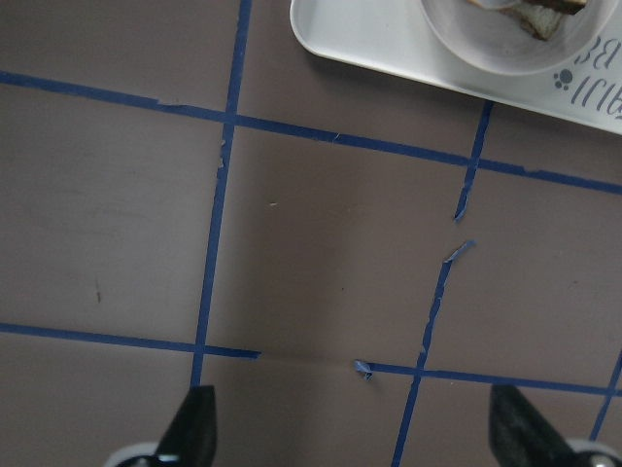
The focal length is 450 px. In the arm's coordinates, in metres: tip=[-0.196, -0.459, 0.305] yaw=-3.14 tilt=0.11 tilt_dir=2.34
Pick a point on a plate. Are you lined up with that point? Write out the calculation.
Plate: pixel (489, 39)
Where the gripper would land: (305, 236)
Offset right in the picture ~ 0.178 m
Offset up in the picture ~ 0.186 m
Picture right, in the arm's axes = (cos(yaw), sin(yaw)) = (cos(-3.14), sin(-3.14)) = (-1.000, -0.002)
Picture up, in the arm's axes = (-sin(yaw), cos(yaw)) = (0.002, -1.000)
Move = offset right * picture right + offset up * picture up = 0.178 * (-1.000, -0.002) + 0.186 * (0.002, -1.000) = (-0.178, -0.186) m
Goal = tip + move = (-0.196, -0.459) + (-0.178, -0.186) = (-0.374, -0.645) m
Length of the move = sqrt((-0.178)**2 + (-0.186)**2) = 0.257 m
Lined up (within 0.02 m)? 0.257 >= 0.02, so no
